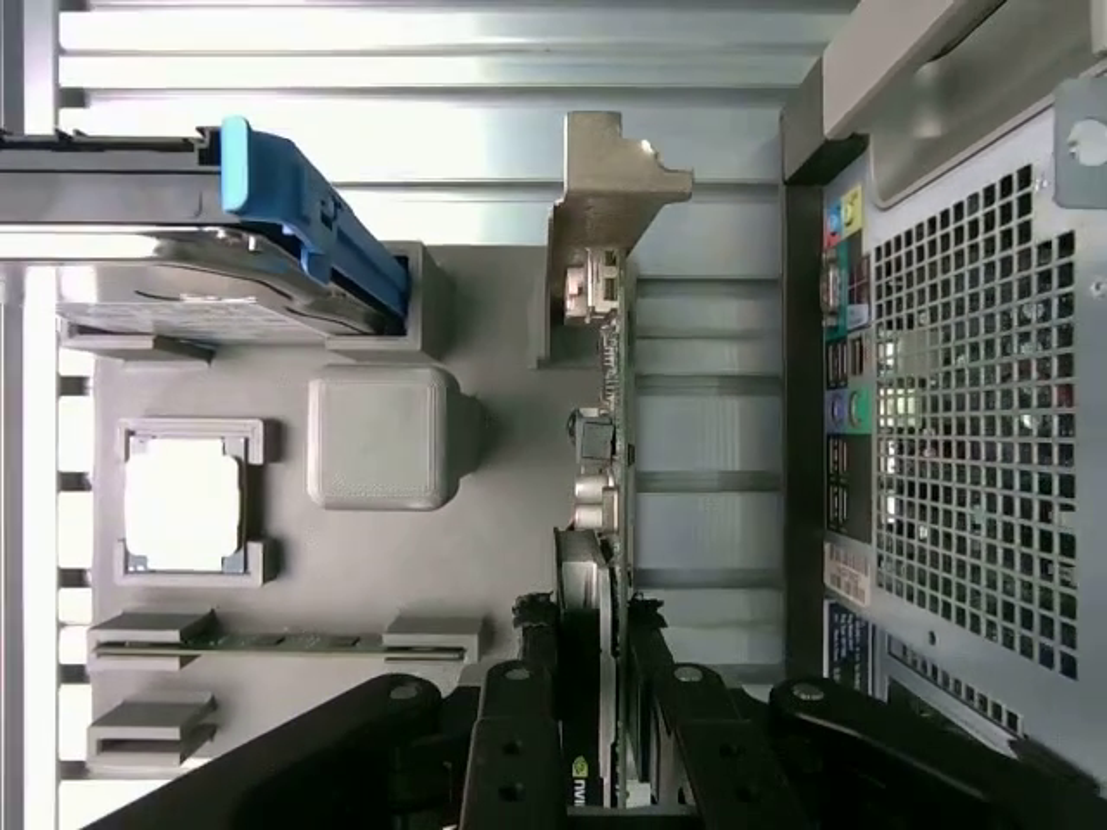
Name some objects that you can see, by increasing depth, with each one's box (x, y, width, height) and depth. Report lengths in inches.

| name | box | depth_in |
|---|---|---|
| gray component holder | [1053, 78, 54, 131] | 4.9 |
| gray component holder | [306, 367, 177, 143] | 5.2 |
| gray component holder | [61, 323, 153, 42] | 9.3 |
| gray component holder | [327, 242, 124, 121] | 9.6 |
| gray component holder | [86, 692, 130, 77] | 9.8 |
| gray component holder | [88, 610, 128, 61] | 9.9 |
| gray component holder | [382, 614, 102, 50] | 10.0 |
| gray component holder | [112, 418, 165, 170] | 10.3 |
| gray component holder | [92, 246, 506, 510] | 10.7 |

